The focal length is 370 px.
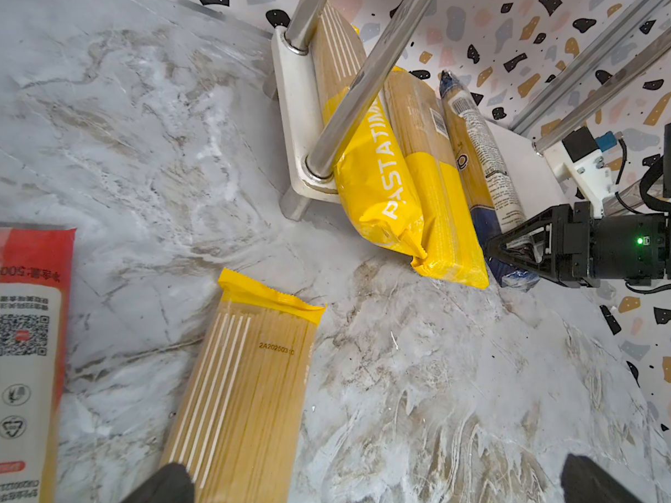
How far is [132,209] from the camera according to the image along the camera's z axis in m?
0.318

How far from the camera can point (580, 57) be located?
0.700 metres

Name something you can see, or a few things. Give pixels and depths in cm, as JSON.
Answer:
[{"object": "dark-ended bag", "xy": [479, 154], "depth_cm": 43.0}]

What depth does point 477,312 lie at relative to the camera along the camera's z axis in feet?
1.483

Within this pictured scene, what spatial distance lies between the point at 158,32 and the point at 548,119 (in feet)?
2.444

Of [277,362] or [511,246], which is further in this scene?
[511,246]

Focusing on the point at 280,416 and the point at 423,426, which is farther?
the point at 423,426

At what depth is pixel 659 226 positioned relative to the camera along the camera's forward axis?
0.935 ft

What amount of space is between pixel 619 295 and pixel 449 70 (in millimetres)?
510

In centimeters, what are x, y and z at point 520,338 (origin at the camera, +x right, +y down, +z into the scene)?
(25.0, 11.1, 46.9)

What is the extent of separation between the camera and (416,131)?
40.0 centimetres

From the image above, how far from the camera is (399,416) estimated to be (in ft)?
1.098

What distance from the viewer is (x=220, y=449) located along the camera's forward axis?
243 mm

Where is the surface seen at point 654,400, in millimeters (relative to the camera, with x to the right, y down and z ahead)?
(573, 250, 589)

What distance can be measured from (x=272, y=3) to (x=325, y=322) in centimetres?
41.5

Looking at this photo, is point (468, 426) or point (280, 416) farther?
point (468, 426)

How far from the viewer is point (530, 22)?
2.050 ft

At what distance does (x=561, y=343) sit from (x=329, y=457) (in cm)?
40.6
